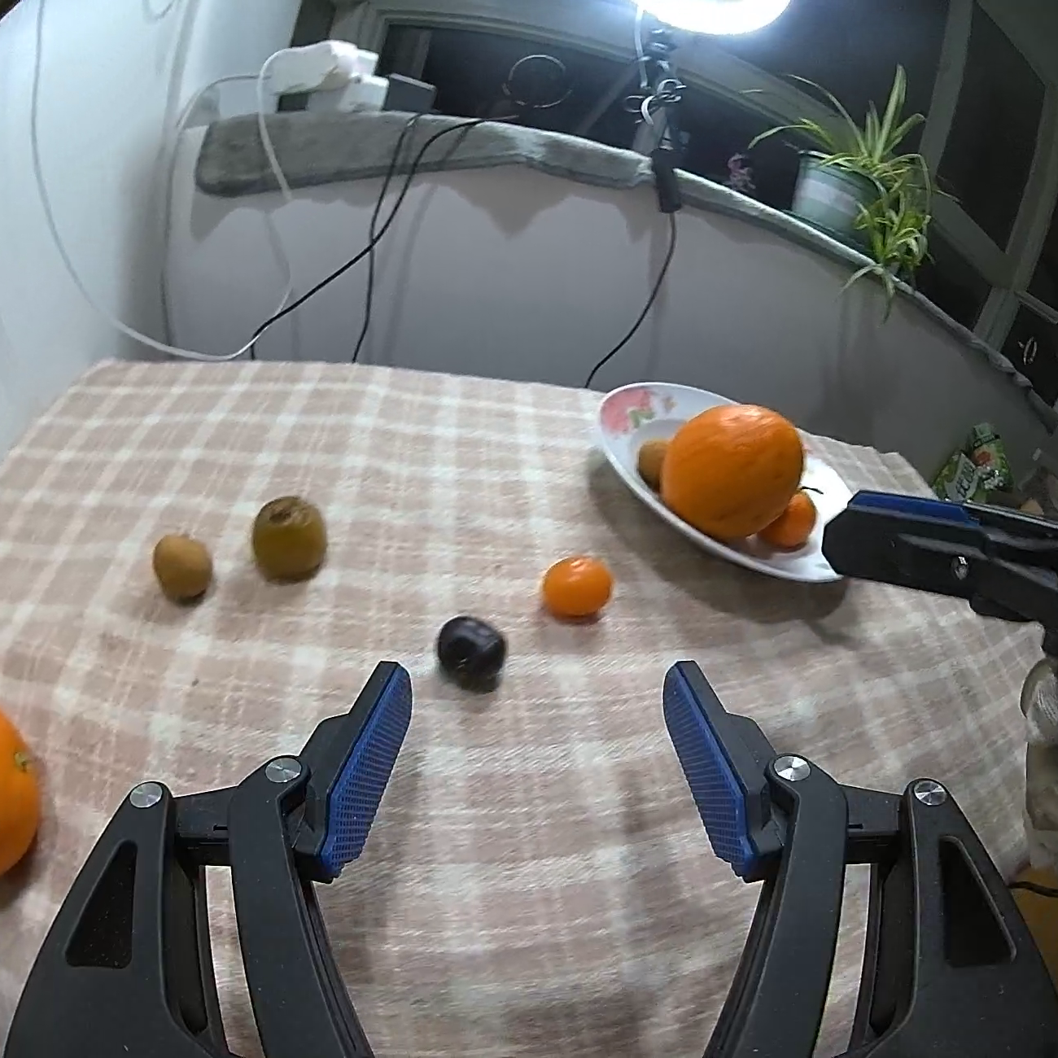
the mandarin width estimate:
3.0 centimeters
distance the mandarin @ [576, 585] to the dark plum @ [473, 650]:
5.4 centimeters
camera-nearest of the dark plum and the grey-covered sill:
the dark plum
